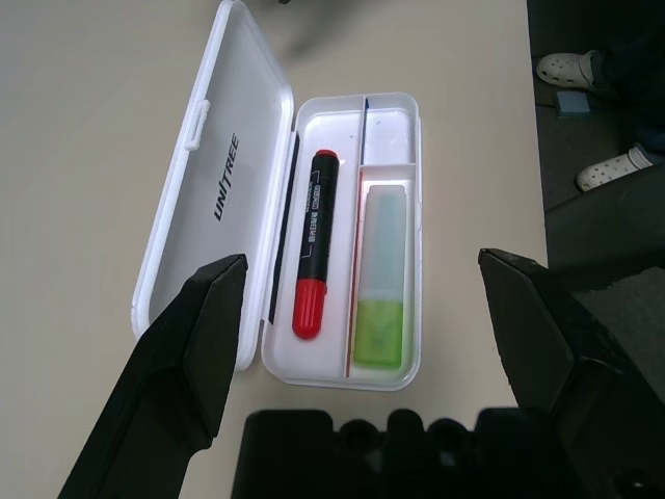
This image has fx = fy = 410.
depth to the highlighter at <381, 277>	24 cm
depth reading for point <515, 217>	25 cm
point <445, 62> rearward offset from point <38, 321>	4 cm
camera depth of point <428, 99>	30 cm
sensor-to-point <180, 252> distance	18 cm
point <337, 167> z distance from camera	28 cm
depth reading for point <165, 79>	35 cm
